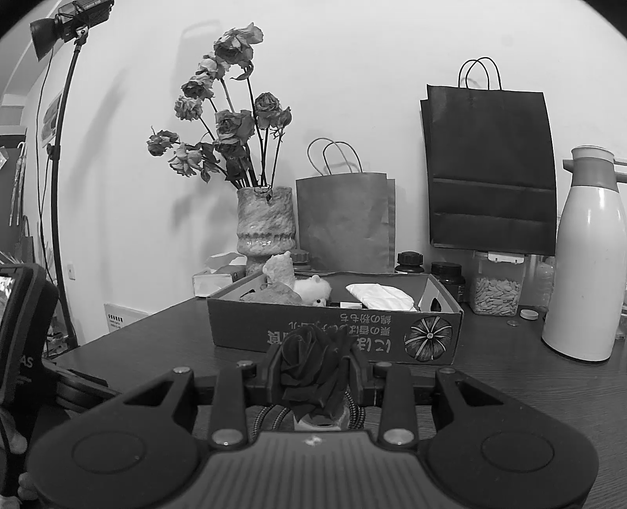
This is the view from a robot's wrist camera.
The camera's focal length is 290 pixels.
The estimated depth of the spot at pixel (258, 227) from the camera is 58 centimetres.
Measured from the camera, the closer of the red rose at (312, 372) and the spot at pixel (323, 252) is the red rose at (312, 372).
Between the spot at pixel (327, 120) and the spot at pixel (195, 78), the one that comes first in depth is the spot at pixel (195, 78).
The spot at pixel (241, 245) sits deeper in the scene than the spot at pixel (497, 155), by 19 centimetres.
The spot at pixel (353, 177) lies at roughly 55 centimetres from the camera.
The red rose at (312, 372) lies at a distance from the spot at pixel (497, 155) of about 52 centimetres.
